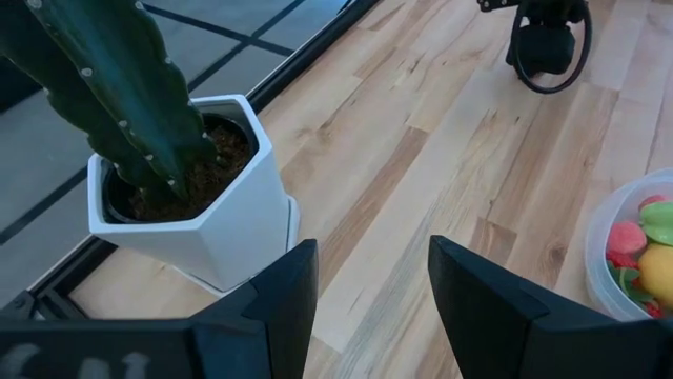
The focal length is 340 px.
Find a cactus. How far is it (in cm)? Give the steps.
Pixel: (103, 31)
Endpoints: (101, 103), (166, 53)
Size in the image = √((166 − 101)² + (103 − 53)²) = 82 px
True size ≈ 4.2 cm
Depth = focal length × true size ÷ size in the image = 340 × 4.2 ÷ 82 = 17.4 cm
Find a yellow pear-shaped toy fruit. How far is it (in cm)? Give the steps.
Pixel: (655, 262)
Endpoints: (655, 244), (655, 297)
Size in the image = 297 − 244 = 53 px
True size ≈ 4.5 cm
Depth = focal length × true size ÷ size in the image = 340 × 4.5 ÷ 53 = 28.9 cm
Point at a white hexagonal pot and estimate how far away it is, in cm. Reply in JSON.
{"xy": [221, 245], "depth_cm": 24.3}
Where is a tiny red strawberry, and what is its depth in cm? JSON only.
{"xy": [623, 259], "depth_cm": 28.5}
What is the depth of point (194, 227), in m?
0.21
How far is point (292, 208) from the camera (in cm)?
36.1
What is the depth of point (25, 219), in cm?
151.6
